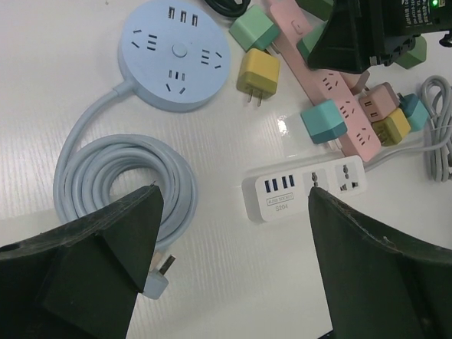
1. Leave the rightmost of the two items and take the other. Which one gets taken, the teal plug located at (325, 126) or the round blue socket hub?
The round blue socket hub.
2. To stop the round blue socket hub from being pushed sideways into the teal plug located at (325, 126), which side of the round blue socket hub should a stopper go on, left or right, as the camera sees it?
Right.
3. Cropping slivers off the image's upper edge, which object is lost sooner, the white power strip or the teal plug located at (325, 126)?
The teal plug.
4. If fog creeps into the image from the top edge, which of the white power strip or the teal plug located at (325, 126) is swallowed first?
The teal plug.
